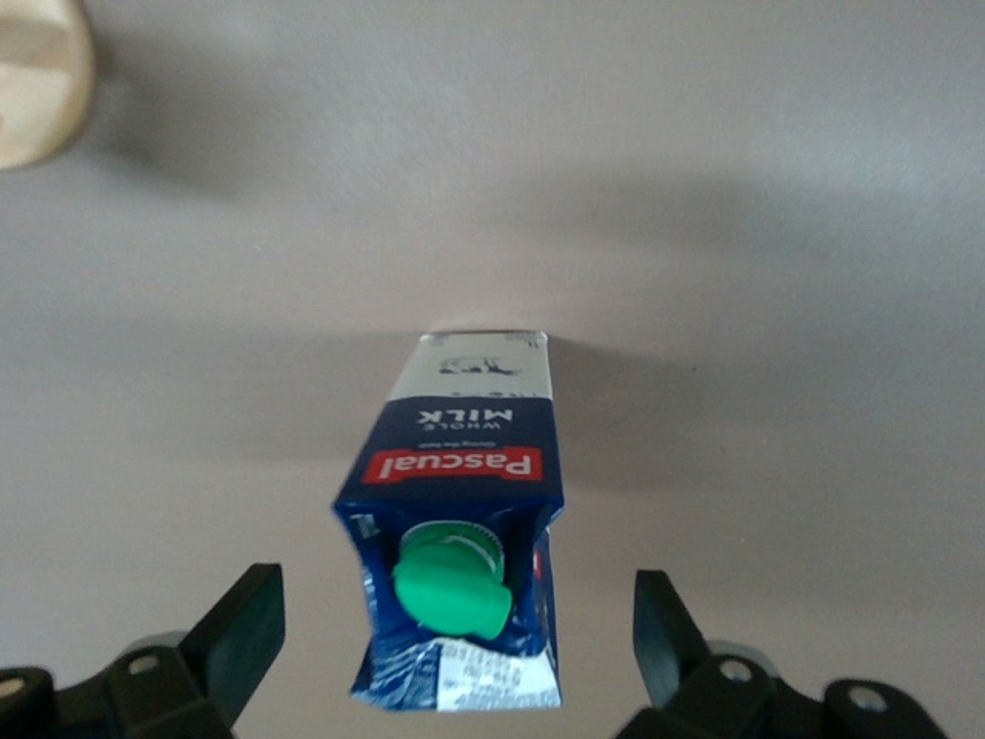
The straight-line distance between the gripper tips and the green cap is 0.4 in.
